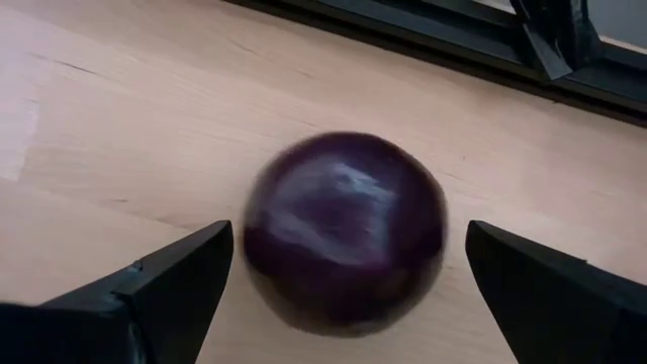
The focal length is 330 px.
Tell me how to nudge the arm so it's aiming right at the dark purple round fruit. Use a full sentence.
Relative to where the gripper currently aims, the dark purple round fruit lies 0.5cm to the left and 1.3cm up.
